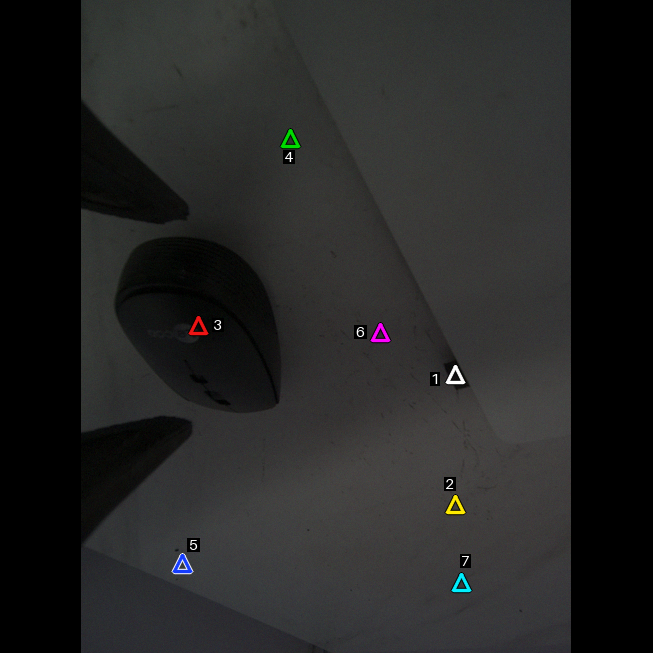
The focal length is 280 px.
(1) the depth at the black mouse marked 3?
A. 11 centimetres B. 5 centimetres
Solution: A.
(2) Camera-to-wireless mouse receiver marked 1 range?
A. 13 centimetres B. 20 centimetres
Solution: A.
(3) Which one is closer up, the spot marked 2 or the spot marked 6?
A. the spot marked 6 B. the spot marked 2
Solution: A.
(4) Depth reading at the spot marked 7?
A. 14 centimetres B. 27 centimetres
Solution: B.
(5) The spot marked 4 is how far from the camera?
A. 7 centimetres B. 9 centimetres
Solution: B.
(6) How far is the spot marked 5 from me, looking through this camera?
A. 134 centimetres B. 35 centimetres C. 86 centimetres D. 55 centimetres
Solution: B.
